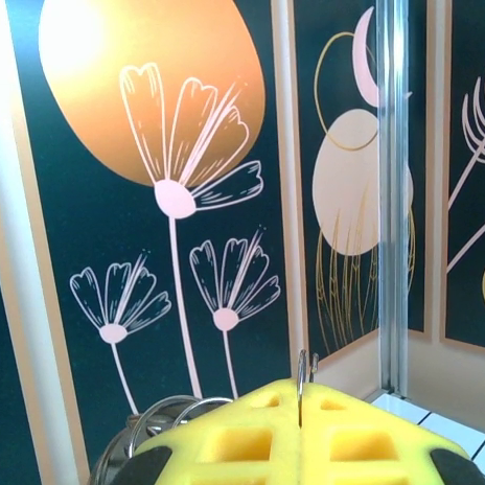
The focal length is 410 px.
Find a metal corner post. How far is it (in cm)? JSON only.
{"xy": [392, 18], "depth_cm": 70.0}
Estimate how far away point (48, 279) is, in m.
0.39
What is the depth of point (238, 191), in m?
0.54
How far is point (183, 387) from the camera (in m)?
0.51
